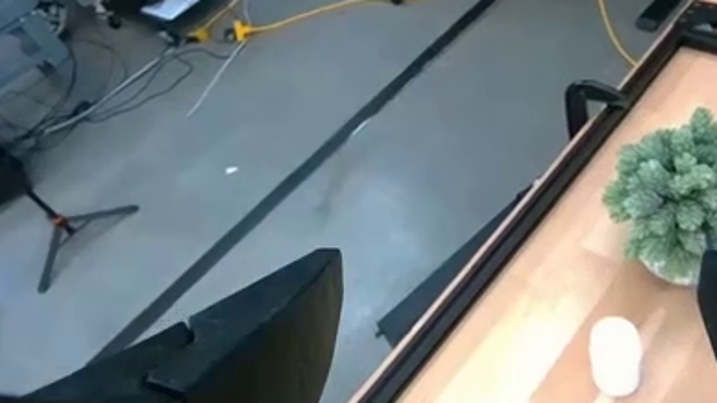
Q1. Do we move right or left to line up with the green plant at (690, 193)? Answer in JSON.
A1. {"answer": "right"}

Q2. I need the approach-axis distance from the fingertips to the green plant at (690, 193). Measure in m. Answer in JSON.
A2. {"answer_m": 0.35}

